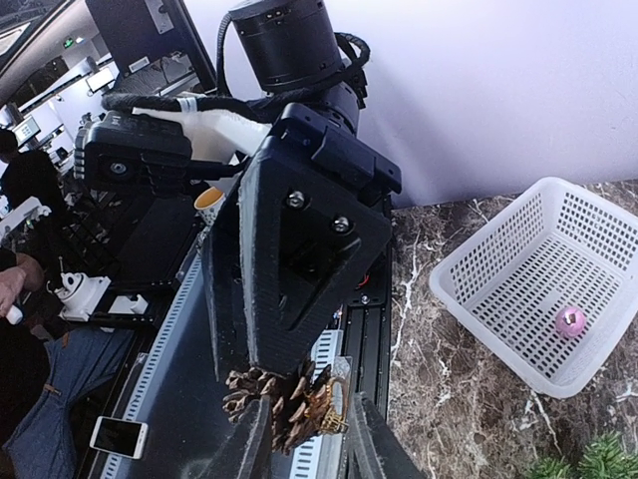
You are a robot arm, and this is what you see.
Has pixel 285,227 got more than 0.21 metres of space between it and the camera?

no

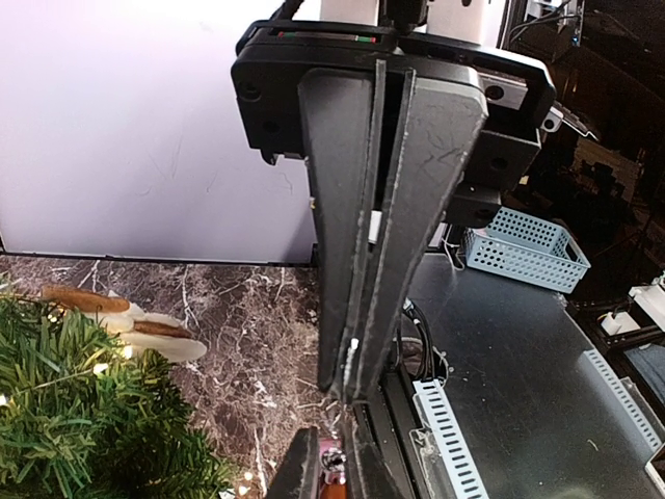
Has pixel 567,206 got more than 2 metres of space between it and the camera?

yes

